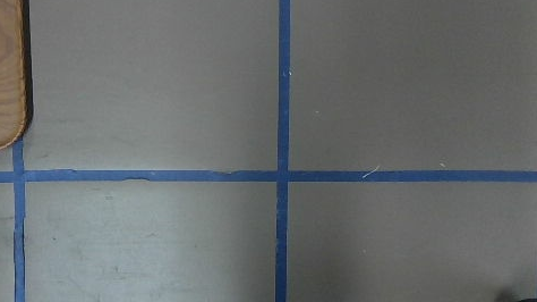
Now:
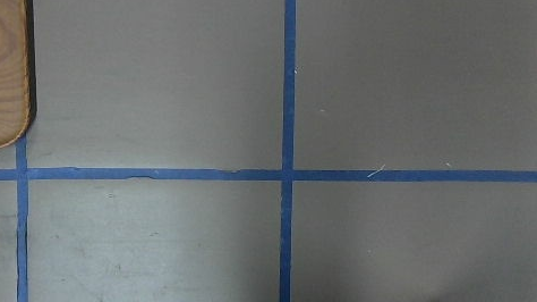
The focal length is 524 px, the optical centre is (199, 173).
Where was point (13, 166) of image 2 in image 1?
[9, 168]
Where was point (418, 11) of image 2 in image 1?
[412, 13]
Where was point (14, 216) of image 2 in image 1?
[11, 218]
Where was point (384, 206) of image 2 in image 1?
[379, 206]
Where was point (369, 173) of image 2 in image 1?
[364, 173]
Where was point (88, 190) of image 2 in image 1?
[85, 192]
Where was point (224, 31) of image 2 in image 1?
[220, 33]
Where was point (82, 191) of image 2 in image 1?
[78, 193]
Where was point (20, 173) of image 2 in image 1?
[17, 175]
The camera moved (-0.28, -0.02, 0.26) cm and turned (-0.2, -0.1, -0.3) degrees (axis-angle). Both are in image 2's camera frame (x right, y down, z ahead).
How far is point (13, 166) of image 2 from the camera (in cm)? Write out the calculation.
Same point in image 1: (9, 168)
Lens distortion: small
Without the rotation = (9, 168) rotated by (0.2, 0.1, 0.3) degrees = (10, 165)
Shift in x = 10 - 13 = -3 px, too small to triangulate
Depth by eye ≈ 47.9 cm
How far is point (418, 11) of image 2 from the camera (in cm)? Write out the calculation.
Same point in image 1: (412, 13)
Lens distortion: small
Without the rotation = (412, 13) rotated by (0.2, 0.1, 0.3) degrees = (414, 12)
Shift in x = 414 - 418 = -4 px, too small to triangulate
Depth by eye ≈ 46.6 cm
